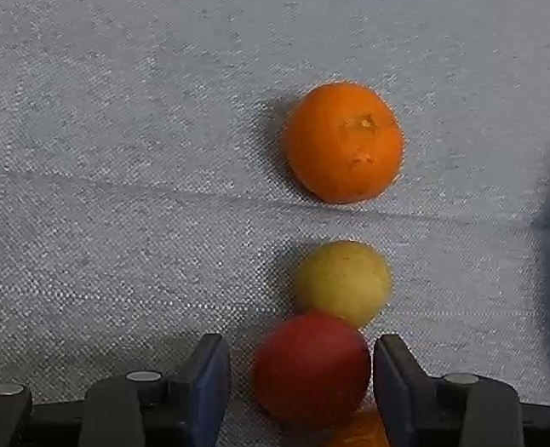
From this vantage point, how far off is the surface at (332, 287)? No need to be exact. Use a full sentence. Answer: The surface at (332, 287) lies at roughly 17 cm from the camera.
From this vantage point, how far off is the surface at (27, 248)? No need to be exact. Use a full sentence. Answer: The surface at (27, 248) lies at roughly 17 cm from the camera.
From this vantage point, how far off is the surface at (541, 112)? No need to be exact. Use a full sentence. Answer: The surface at (541, 112) lies at roughly 26 cm from the camera.
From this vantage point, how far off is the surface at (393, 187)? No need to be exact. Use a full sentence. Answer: The surface at (393, 187) lies at roughly 22 cm from the camera.
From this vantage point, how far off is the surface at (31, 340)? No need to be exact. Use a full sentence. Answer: The surface at (31, 340) lies at roughly 16 cm from the camera.
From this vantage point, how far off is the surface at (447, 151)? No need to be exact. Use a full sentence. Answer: The surface at (447, 151) lies at roughly 23 cm from the camera.
